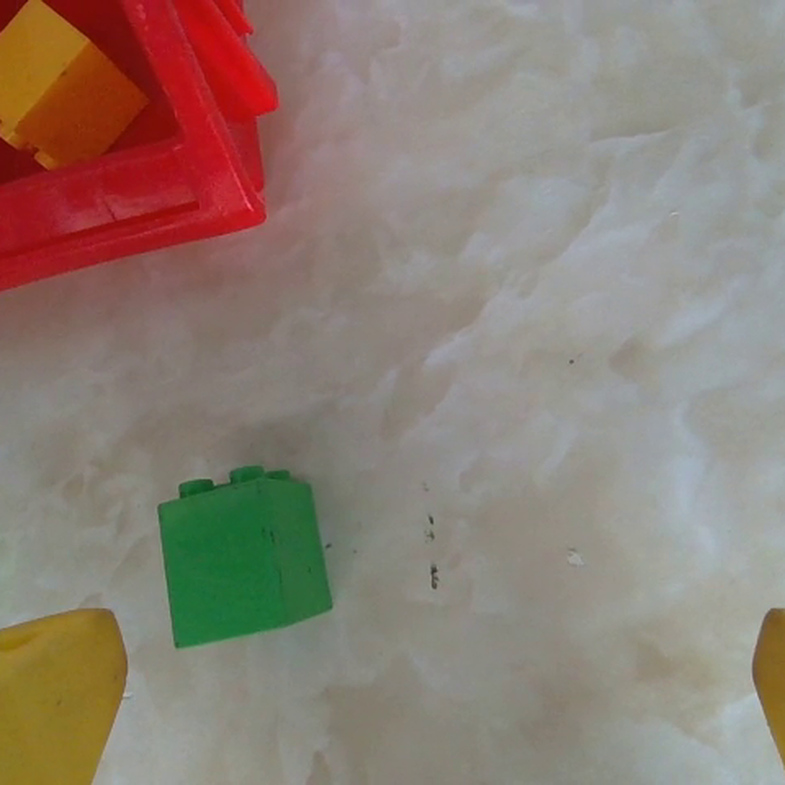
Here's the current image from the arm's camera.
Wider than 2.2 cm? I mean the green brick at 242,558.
Yes

